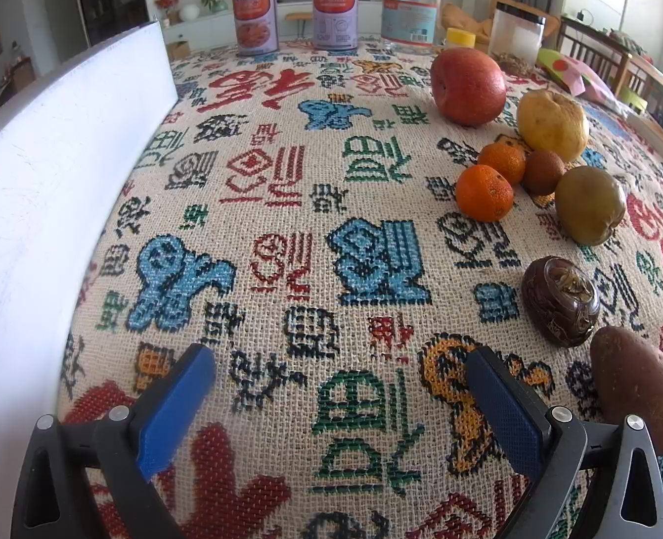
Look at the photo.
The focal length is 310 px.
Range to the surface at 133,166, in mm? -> ~194mm
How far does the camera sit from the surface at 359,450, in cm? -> ~9.4cm
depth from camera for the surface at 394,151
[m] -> ~0.194m
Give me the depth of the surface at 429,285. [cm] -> ~13.2cm
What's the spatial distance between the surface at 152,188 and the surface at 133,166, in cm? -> ~4.4cm
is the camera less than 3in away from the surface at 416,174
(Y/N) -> N
